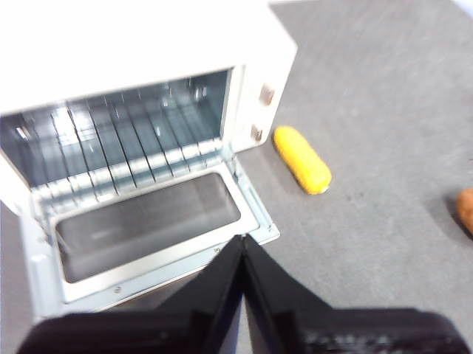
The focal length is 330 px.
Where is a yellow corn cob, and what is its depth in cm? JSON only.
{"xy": [311, 171], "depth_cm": 50.5}
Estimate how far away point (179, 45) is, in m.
0.36
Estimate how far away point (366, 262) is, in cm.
48.3
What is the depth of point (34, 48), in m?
0.33
